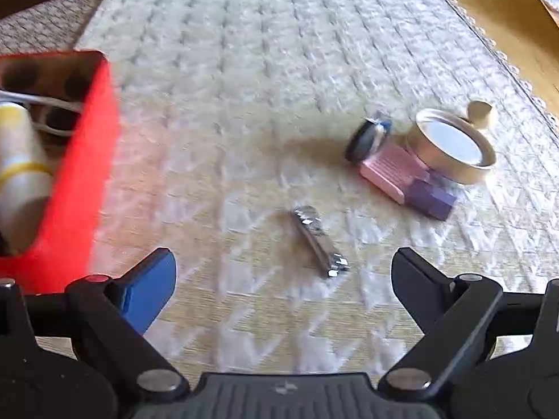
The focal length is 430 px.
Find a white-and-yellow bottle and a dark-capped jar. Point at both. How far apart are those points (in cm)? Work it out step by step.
White-and-yellow bottle: pixel (13, 167), depth ≈ 20.9 cm
Dark-capped jar: pixel (369, 139), depth ≈ 30.5 cm
Offset in the image plane ≈ 21.7 cm
Depth offset = 30.5 - 20.9 = 9.6 cm
Distance = √(offset in the image plane² + depth offset²) = √(21.7² + 9.6²) = 23.7 cm
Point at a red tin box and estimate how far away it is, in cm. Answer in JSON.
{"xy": [62, 247], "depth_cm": 19.1}
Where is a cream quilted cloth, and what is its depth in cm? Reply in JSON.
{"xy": [261, 70], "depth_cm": 40.4}
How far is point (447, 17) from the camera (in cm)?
58.0
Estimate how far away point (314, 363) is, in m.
0.209
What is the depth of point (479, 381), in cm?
5.3
